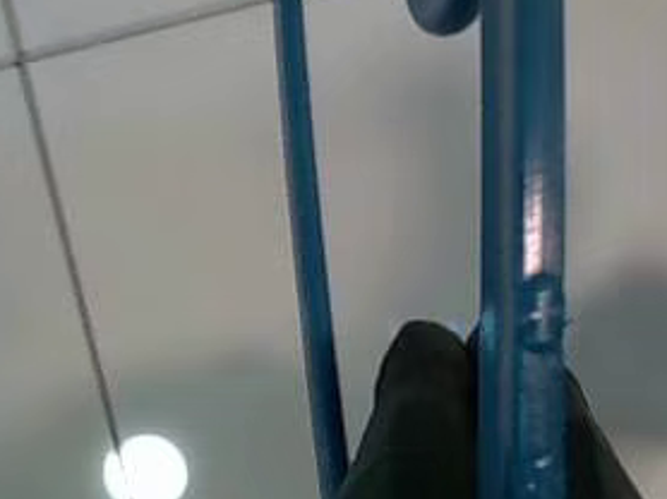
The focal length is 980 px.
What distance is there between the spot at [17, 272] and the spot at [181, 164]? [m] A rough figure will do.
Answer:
0.14 m
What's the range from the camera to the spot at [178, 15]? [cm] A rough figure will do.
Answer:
68 cm
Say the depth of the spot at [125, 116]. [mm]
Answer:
679 mm
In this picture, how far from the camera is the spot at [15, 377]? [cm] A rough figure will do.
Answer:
69 cm
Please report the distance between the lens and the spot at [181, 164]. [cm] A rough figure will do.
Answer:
68 cm
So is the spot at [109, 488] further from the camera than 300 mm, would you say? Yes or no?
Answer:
yes
